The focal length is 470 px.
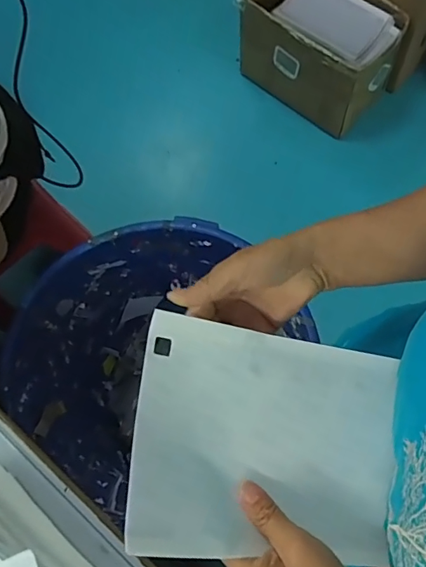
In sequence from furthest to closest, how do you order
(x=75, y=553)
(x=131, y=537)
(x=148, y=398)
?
(x=75, y=553) → (x=148, y=398) → (x=131, y=537)

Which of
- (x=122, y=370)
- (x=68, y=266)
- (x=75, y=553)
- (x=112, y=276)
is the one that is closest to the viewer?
(x=75, y=553)

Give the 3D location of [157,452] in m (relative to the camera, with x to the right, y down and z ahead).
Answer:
(-0.039, 0.118, 0.321)

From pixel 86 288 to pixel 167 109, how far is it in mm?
1073

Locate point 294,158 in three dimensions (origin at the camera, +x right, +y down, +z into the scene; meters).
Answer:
(0.274, -0.408, 1.609)

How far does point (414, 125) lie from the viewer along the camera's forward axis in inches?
59.65

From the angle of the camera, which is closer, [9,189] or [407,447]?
[407,447]

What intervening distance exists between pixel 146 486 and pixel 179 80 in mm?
1676

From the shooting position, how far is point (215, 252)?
2.914 ft

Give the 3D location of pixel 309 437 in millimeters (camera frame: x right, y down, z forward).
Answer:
(77, 123, 359)

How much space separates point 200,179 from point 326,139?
0.488 meters

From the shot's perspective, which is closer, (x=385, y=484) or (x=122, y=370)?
(x=385, y=484)

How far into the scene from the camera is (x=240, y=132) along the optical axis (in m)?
1.694

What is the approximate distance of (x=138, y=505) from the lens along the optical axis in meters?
0.293

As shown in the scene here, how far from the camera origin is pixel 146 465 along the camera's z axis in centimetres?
31.2

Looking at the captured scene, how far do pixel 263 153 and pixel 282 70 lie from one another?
26.5 centimetres

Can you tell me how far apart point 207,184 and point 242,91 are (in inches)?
13.07

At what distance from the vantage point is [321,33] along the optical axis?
4.821 feet

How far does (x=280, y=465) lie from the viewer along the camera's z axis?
1.135ft

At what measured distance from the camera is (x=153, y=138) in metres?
1.873

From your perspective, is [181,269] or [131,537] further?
[181,269]

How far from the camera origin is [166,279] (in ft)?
3.367

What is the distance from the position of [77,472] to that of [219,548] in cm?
60.9
